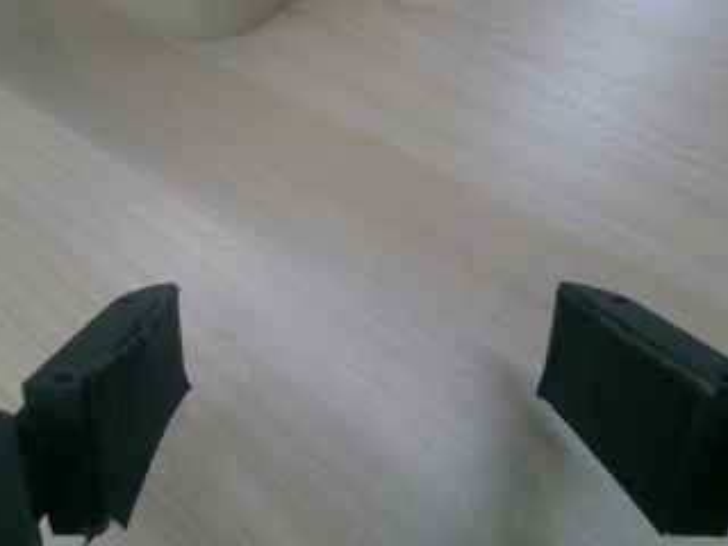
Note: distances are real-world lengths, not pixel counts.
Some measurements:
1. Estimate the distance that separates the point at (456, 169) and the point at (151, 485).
Around 120 millimeters.
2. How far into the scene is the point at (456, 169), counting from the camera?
Roughly 154 millimeters.
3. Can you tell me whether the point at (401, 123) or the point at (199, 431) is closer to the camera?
The point at (199, 431) is closer.
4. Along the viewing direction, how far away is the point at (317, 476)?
110 millimeters.
